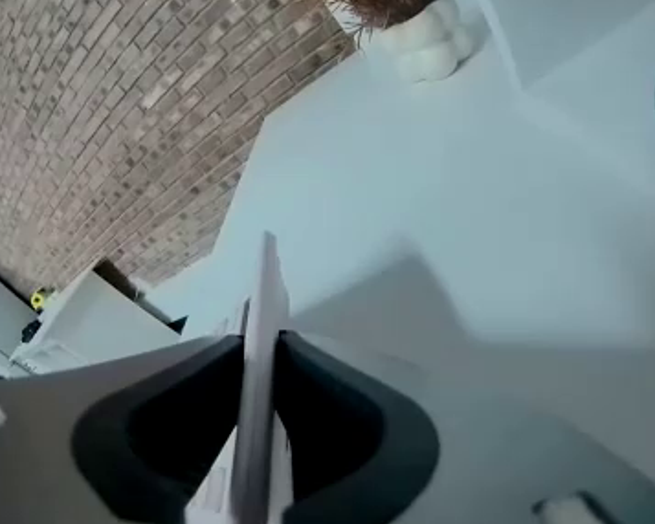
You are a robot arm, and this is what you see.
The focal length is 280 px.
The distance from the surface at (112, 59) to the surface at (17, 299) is 249.0 centimeters.
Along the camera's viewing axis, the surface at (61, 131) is 80.8 centimeters out.
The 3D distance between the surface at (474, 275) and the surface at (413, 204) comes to 7.8 centimeters.
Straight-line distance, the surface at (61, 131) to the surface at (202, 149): 74.3 centimeters.
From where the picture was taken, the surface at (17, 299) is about 158.0 centimeters away.
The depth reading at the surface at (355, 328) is 17.2 centimeters.
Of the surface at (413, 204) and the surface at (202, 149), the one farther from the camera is the surface at (202, 149).
